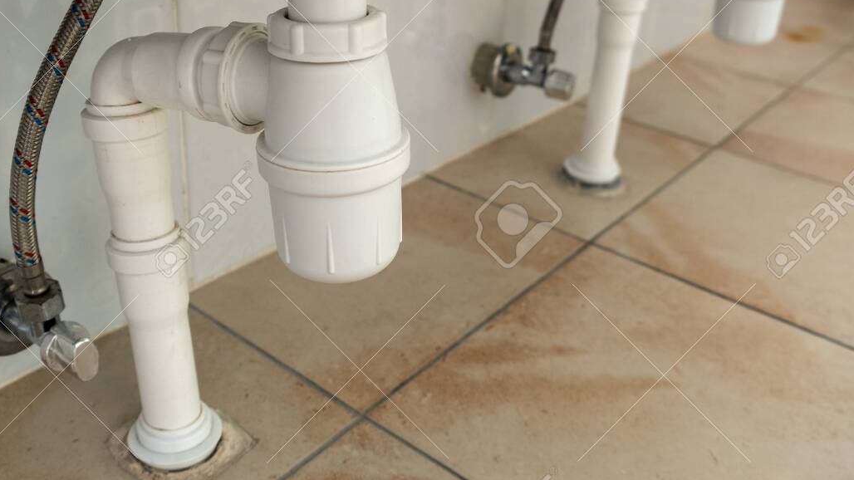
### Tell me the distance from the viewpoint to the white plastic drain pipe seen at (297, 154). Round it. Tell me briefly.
It's about 59 cm away.

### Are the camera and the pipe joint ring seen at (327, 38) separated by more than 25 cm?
Yes

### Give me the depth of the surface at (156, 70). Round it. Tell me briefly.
63 cm or so.

